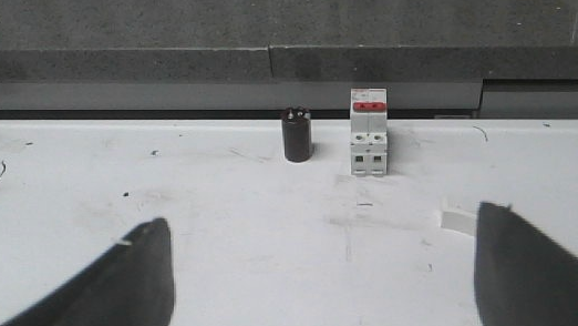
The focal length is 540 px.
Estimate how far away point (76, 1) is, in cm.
69.6
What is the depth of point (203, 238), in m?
0.484
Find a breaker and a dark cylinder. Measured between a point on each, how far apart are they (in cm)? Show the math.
Breaker: at (369, 103), depth ~ 51.6 cm
Dark cylinder: at (295, 118), depth ~ 54.2 cm
Difference across the image ~ 7.3 cm
Depth difference = 54.2 - 51.6 = 2.6 cm
Total distance = sqrt(difference across the image**2 + depth difference**2) = sqrt(7.3**2 + 2.6**2) = 7.7 cm
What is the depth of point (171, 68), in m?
0.592
